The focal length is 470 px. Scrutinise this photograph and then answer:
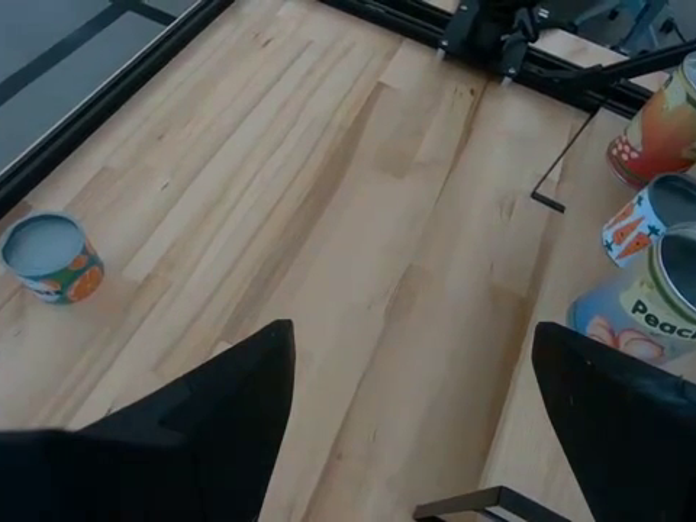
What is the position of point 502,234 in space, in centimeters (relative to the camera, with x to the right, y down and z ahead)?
(18.8, -3.2, 55.8)

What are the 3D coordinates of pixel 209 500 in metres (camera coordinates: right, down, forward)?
(-0.019, 0.033, 0.064)

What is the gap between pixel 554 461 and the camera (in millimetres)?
287

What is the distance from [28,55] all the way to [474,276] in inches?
83.72

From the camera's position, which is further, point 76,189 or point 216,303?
point 76,189

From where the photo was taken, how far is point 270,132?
0.589 metres

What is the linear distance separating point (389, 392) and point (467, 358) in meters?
0.091

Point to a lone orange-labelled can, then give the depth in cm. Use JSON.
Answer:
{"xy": [51, 257], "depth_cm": 41.6}

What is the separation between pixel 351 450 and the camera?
16.43 inches

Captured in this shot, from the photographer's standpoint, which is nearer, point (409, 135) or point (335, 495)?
point (335, 495)

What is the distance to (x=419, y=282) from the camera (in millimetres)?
511

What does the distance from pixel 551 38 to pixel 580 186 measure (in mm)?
503

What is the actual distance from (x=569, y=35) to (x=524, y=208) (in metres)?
0.417

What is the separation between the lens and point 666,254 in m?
0.258

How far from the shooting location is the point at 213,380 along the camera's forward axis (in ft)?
0.244

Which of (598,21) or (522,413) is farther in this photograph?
(598,21)

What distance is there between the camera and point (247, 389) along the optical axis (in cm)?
7.6

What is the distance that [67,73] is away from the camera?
6.211ft
